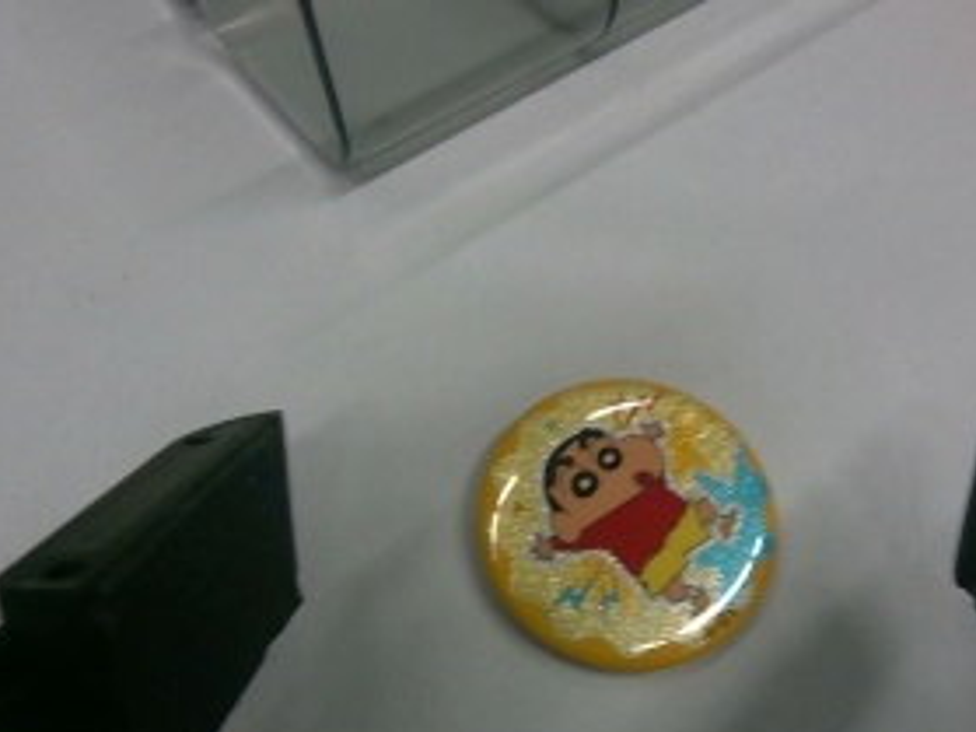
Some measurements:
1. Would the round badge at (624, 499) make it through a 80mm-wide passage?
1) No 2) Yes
2
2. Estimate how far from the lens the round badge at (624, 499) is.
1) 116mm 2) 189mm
1
